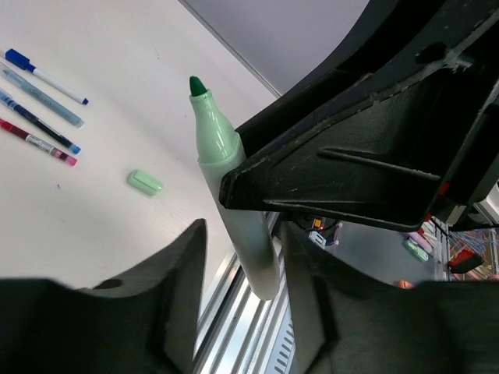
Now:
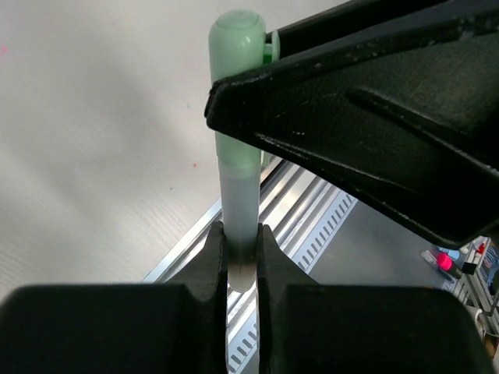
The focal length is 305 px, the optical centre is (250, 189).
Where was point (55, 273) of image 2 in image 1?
out of view
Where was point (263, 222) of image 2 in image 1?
[228, 347]
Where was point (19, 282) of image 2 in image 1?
out of view
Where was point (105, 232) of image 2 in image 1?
out of view
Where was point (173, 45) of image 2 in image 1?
[115, 221]
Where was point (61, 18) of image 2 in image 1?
[18, 232]
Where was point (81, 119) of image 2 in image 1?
hidden
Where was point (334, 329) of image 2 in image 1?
on the gripper
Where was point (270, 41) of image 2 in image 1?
moved
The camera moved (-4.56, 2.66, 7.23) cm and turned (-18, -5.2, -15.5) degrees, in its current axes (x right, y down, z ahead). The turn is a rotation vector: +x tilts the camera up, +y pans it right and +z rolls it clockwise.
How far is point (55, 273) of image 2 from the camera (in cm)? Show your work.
Same point in image 1: out of view, so can't triangulate
Estimated depth ≈ 26.0 cm
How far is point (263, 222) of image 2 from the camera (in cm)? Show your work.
Same point in image 1: (228, 347)
Lens distortion: small
With the camera's turn undone = (228, 347) rotated by (18, 5.2, 15.5) degrees = (231, 233)
Parallax in x = 231 − 263 = -32 px
Pixels from centre = 231 − 250 = -19 px
Depth = (focal length × move right − pixels from centre × move ahead) / parallax = (305 × (-4.56) − (-19) × 7.23) / (-32) = (-1390.8 − (-137.37)) / (-32) = -1253.43 / (-32) = 39.2 cm
